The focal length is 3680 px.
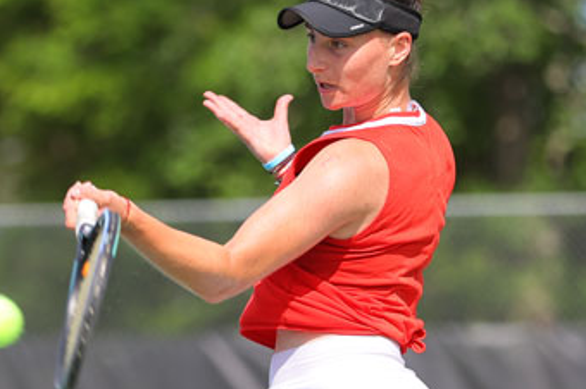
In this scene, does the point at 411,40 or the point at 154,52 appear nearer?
the point at 411,40

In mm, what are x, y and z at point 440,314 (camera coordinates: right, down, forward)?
(784, 637, 19570)

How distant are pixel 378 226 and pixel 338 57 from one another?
42cm

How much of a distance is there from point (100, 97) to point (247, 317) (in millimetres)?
29362

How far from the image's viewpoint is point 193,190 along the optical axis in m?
30.8

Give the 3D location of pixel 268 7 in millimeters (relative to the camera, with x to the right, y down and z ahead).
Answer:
(-179, -1335, 26293)

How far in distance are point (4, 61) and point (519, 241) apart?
20.0m

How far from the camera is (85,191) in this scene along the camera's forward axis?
20.1 feet

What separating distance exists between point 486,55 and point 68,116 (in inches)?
554

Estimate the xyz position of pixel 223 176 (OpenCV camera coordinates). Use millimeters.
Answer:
(-536, -139, 28220)

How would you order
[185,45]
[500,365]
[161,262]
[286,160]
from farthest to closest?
[185,45], [500,365], [286,160], [161,262]

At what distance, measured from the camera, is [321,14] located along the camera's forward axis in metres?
6.99

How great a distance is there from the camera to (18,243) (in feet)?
65.8

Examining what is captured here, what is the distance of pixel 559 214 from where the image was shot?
18.9m

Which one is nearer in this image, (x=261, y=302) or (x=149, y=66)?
(x=261, y=302)

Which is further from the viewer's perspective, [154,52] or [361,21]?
[154,52]

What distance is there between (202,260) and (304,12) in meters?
0.92

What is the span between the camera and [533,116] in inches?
1006

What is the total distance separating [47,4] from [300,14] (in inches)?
1245

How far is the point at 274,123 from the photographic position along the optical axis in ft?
27.2

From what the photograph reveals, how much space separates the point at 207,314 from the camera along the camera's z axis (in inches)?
858

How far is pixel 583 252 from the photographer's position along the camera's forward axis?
63.2 feet

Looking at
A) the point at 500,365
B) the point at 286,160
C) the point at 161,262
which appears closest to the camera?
the point at 161,262
